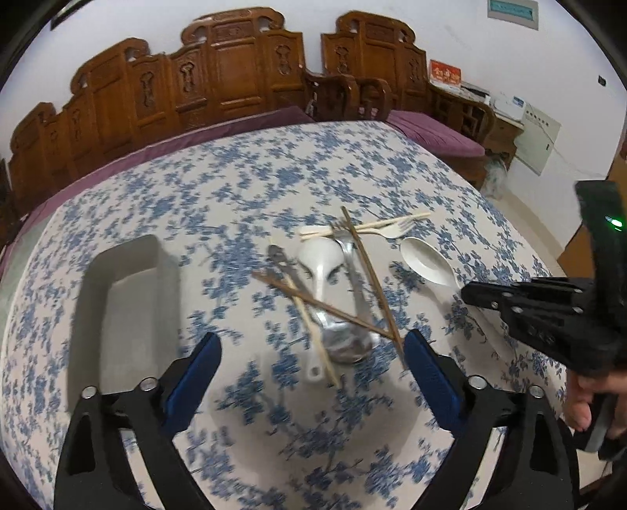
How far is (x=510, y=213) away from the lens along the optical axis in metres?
1.218

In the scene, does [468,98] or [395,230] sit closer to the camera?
[395,230]

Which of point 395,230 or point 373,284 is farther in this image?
point 395,230

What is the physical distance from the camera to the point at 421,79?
1062 mm

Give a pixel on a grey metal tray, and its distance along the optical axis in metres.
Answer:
[121,306], 0.225 metres

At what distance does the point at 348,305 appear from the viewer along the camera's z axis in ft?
0.790

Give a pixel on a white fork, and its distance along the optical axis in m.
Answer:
(392, 232), 0.304 m

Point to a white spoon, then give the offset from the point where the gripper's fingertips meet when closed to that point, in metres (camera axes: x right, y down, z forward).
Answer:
(321, 259), offset (0.009, -0.043, 0.123)

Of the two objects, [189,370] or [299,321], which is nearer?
[189,370]

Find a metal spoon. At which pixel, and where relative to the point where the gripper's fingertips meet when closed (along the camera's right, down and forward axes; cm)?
(345,341), offset (3.0, 3.4, 8.3)

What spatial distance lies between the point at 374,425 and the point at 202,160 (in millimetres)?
552

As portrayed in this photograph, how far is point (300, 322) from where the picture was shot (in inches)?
8.99

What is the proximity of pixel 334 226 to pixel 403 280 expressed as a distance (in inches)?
4.50

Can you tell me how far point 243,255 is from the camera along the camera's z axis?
0.281 m

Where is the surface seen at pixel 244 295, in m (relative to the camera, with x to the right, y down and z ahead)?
(-0.072, 0.030, 0.246)

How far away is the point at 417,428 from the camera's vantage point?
0.160 m

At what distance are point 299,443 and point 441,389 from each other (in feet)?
0.462

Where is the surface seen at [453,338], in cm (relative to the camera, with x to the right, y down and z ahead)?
(14.6, 7.5, 21.3)

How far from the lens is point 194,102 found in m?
0.875

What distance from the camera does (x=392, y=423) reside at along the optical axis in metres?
0.165

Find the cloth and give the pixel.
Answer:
[418, 308]

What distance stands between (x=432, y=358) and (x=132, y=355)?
269 millimetres
